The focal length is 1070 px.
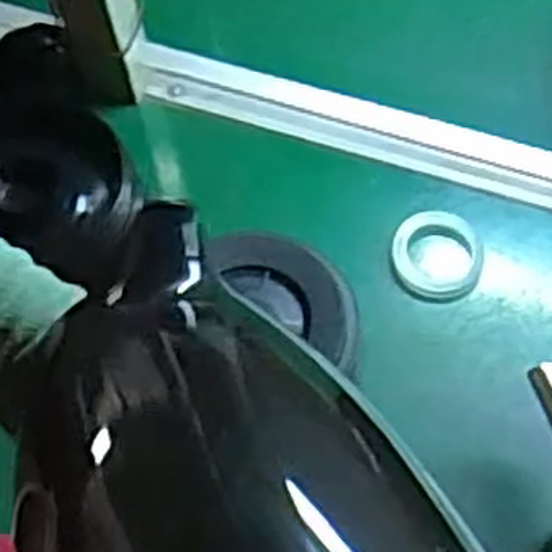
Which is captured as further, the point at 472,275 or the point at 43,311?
the point at 472,275

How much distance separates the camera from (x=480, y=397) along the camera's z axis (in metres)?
0.626

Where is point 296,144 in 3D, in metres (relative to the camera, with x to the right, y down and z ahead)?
(0.014, -0.087, 0.715)

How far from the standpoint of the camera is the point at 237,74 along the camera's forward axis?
0.739 metres

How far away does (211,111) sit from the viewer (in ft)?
2.407

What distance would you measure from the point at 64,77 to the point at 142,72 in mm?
54

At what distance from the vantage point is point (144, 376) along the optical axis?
0.364 metres

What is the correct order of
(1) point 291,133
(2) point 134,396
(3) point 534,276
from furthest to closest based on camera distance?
1. (1) point 291,133
2. (3) point 534,276
3. (2) point 134,396

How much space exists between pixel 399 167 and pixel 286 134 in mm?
80

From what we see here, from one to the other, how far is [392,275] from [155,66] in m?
0.226

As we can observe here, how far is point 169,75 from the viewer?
2.437 feet

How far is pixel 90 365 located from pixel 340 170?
1.184ft

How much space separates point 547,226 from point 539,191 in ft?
0.083

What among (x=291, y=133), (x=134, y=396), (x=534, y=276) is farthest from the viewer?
(x=291, y=133)

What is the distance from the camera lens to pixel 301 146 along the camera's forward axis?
0.715 meters

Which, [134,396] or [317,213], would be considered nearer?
[134,396]

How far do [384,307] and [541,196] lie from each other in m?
0.127

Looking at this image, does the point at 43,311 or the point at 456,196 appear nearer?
the point at 43,311

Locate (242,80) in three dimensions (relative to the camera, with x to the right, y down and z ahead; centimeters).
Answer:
(-2.2, -13.3, 73.7)

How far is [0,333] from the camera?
1.246ft

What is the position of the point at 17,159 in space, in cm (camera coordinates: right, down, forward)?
(-15.5, -7.0, 65.7)

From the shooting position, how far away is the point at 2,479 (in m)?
0.653

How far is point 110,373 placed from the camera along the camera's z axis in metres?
0.368
